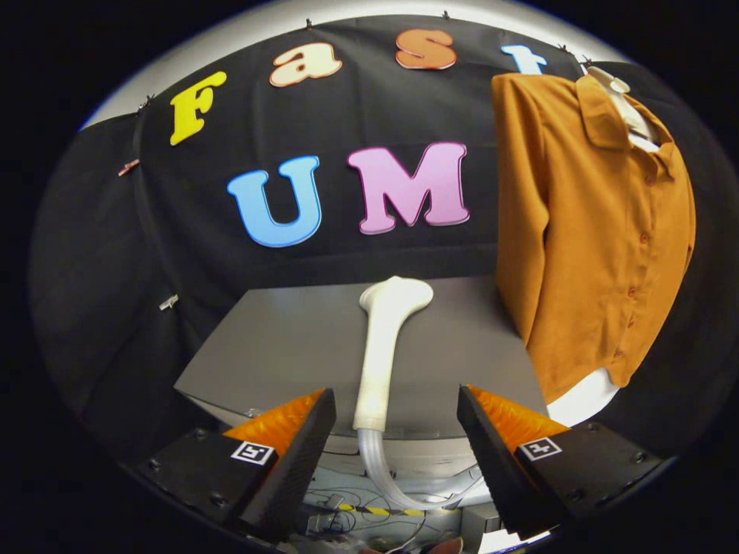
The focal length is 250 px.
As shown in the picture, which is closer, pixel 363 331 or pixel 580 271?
pixel 580 271

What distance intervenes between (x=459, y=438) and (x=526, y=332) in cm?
19.5

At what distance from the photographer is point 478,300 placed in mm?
400

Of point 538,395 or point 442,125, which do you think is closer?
point 538,395

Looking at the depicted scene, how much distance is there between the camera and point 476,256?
0.85 metres

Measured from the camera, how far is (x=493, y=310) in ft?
1.21

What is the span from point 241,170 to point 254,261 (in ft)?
1.22

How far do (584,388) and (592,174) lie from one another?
1.567 ft

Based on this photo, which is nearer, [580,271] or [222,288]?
[580,271]

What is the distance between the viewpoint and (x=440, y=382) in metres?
0.27

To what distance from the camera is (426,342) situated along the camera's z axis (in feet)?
1.11

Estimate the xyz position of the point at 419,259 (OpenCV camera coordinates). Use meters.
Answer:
(0.169, -0.069, 0.854)

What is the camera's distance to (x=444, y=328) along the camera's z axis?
35.7cm

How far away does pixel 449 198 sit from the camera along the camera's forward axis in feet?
2.43

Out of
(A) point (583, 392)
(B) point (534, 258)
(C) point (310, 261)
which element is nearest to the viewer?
(B) point (534, 258)

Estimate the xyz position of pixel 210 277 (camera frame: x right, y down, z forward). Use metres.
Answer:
(-0.629, -0.006, 0.855)

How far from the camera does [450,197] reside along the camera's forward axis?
73.9 cm

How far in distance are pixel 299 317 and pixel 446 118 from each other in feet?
2.47

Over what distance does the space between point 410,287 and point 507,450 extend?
0.36 m

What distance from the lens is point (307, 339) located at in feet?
1.25

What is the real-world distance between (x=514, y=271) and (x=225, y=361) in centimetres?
46.7

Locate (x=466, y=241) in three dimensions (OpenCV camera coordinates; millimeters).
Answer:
(333, -145, 819)

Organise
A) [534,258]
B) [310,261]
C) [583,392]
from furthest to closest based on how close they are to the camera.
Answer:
[310,261] → [583,392] → [534,258]
